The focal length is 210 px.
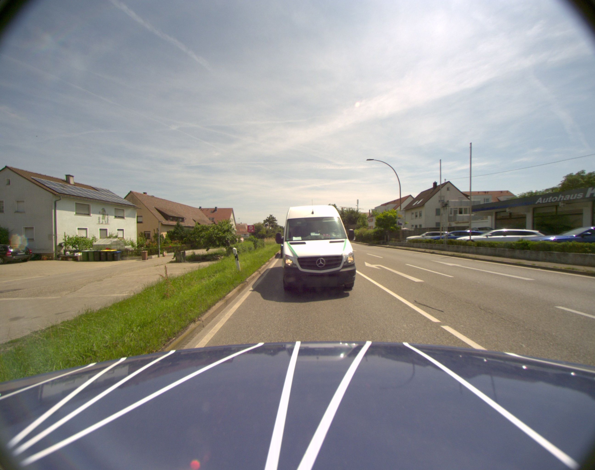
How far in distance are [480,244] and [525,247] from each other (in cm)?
256

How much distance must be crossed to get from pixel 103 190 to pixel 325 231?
121ft

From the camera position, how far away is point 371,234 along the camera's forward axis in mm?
30239

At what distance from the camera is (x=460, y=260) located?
1158cm

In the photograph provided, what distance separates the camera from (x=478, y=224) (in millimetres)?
26144

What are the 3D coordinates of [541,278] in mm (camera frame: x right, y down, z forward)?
(8189, 1382, 7037)

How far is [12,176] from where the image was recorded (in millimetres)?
20805

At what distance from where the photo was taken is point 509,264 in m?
9.40

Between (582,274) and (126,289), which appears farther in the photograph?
(126,289)

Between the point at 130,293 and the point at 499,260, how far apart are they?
1724 centimetres

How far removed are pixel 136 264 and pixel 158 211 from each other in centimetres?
2398

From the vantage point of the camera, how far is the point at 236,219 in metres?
78.4

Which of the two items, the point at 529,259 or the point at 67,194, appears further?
the point at 67,194

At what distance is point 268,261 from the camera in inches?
469

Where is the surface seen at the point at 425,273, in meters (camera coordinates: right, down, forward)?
(4.95, 1.43, 8.17)

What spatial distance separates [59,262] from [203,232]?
14643 millimetres

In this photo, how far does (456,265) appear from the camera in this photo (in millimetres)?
10116

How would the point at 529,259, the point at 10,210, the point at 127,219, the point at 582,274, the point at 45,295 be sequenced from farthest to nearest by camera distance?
1. the point at 127,219
2. the point at 10,210
3. the point at 529,259
4. the point at 45,295
5. the point at 582,274

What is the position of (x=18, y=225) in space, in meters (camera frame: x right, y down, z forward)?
(-28.07, -1.24, 20.90)

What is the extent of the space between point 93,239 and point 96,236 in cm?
151

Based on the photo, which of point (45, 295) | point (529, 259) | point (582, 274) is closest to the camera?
point (582, 274)

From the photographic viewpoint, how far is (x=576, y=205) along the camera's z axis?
1632cm

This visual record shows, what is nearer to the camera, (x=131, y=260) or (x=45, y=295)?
(x=45, y=295)
